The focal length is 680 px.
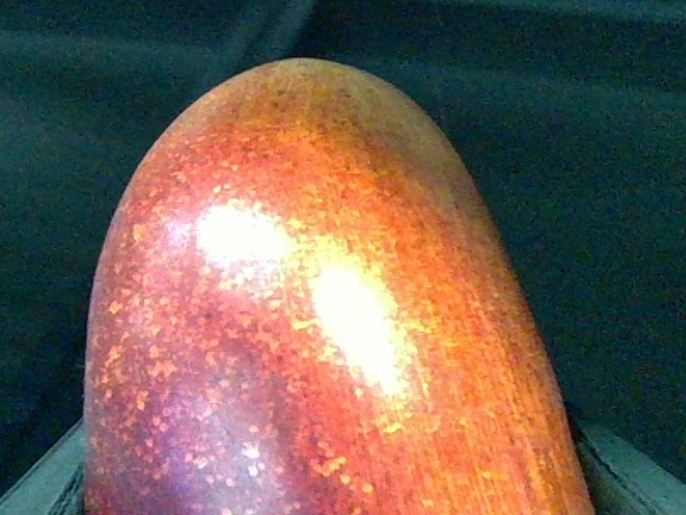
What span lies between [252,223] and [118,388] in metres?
0.02

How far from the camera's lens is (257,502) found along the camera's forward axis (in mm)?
64

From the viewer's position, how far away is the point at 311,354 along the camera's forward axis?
6.6cm

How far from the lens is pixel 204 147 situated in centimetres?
7.7

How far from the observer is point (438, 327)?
70 millimetres

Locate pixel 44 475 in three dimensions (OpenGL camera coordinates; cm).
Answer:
(-3.4, -2.5, -7.3)

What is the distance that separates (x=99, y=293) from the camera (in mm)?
78

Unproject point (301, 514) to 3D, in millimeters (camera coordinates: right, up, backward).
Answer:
(-4, -24, -64)

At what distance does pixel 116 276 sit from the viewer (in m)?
0.08

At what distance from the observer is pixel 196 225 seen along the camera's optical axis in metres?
0.07

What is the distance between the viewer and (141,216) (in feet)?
0.25

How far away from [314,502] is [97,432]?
2.6cm

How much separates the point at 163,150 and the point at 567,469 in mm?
59

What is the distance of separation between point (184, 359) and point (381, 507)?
2.4cm

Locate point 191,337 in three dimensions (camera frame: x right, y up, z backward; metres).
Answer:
(-0.016, -0.008, -0.068)

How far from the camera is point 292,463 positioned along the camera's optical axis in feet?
0.21

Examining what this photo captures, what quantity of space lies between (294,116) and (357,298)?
0.077 feet
